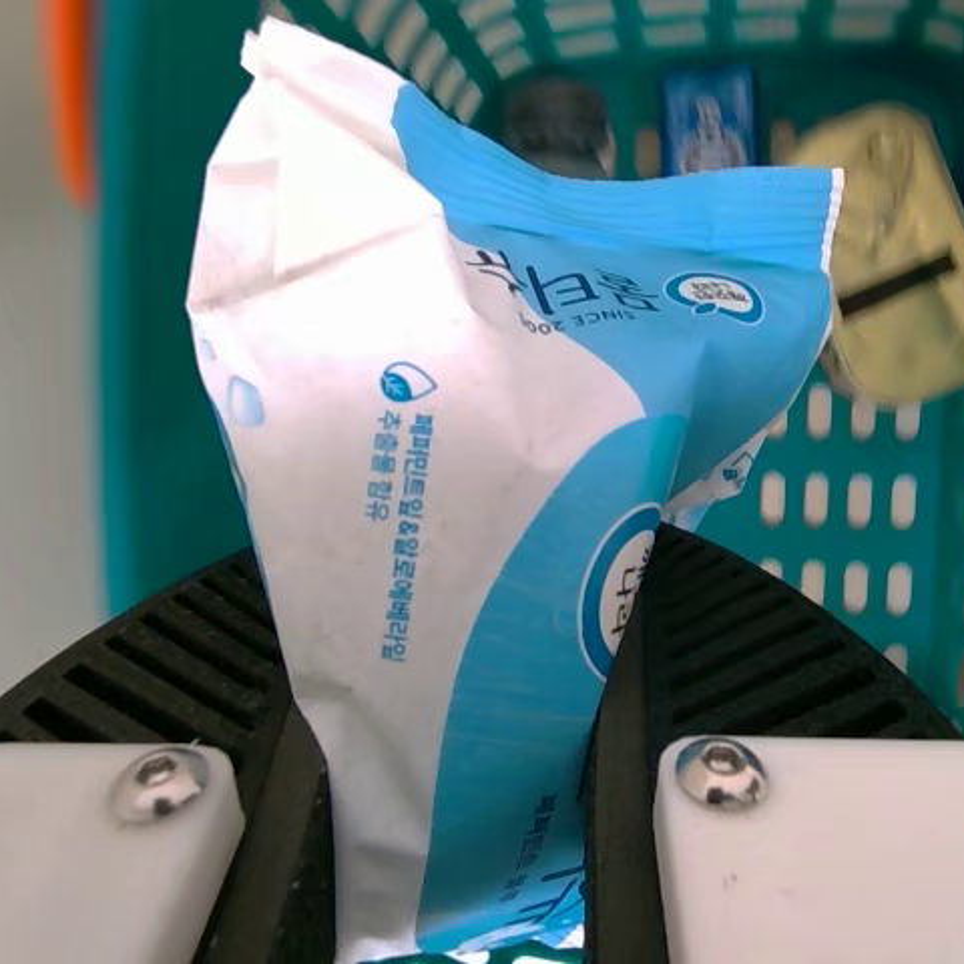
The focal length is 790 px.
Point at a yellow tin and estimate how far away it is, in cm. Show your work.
Position in the image: (898, 254)
Edge pixels: (839, 118), (932, 398)
Apparent span = sqrt((932 - 839)**2 + (398 - 118)**2) = 295 px
Actual span ~ 10.4 cm
Distance from the camera = focal length * actual span / apparent span = 790 * 10.4 / 295 = 27.9 cm
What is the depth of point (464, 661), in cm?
8.5
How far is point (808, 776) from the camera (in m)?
0.066
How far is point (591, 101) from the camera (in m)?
0.304
